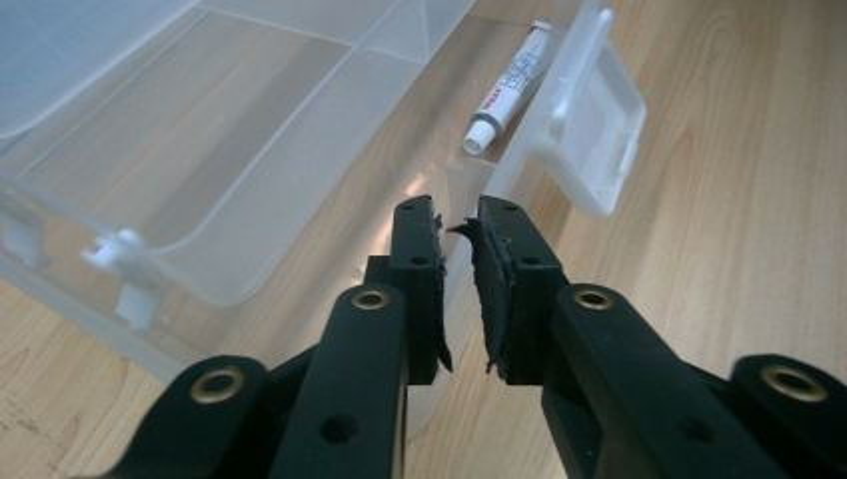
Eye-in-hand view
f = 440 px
A grasp on the small white tube requires a jaw opening of about 2.0 cm.
Comparing the small white tube with the white latch, the nearer to the camera is the white latch.
